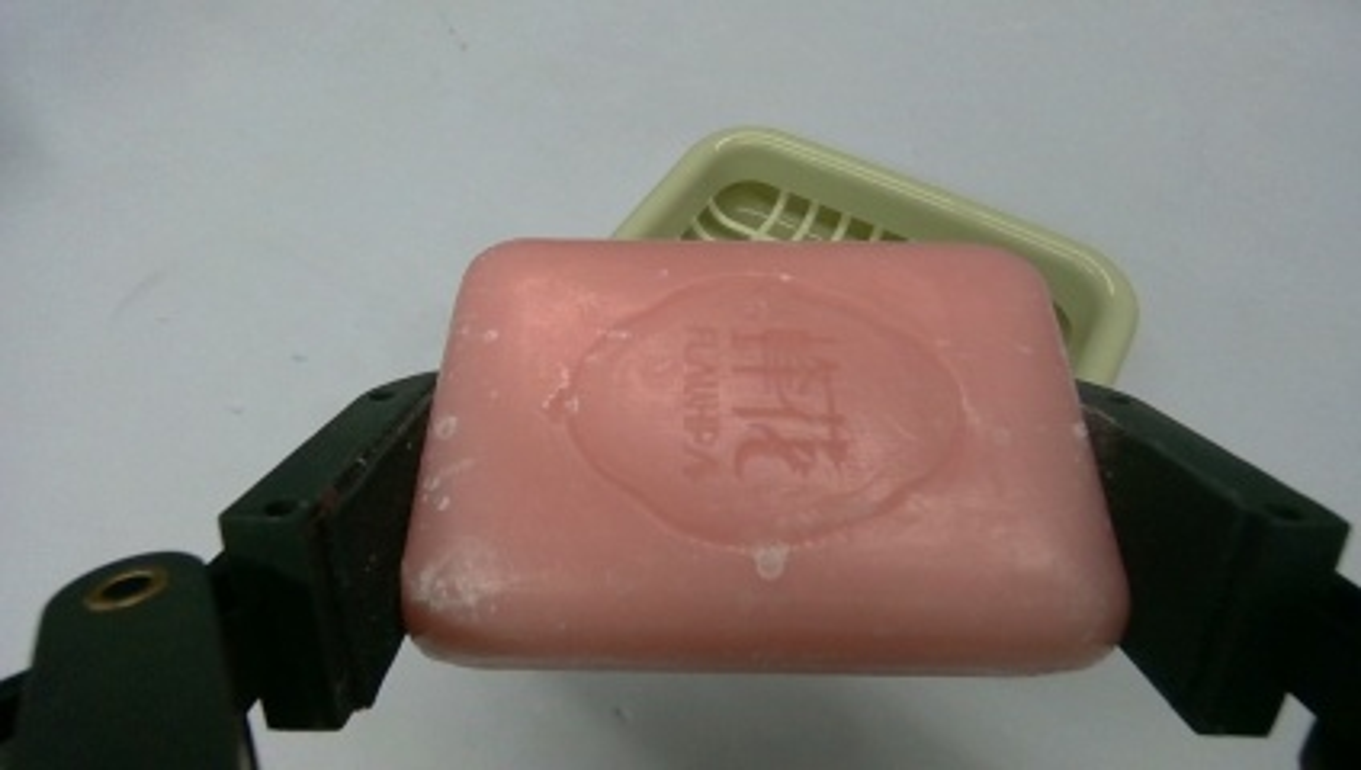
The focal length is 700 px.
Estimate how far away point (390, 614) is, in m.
0.075
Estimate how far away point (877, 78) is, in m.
0.260
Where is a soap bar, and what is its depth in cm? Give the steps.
Location: (759, 470)
Opposite edges: (426, 452), (1094, 461)
Size in pixels = sqrt((1094 - 426)^2 + (461 - 452)^2) = 668 px
True size: about 7.4 cm
Distance from the camera = focal length * true size / size in pixels = 700 * 7.4 / 668 = 7.8 cm
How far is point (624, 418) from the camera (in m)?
0.077
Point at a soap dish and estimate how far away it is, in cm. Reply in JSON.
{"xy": [759, 184], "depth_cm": 20.5}
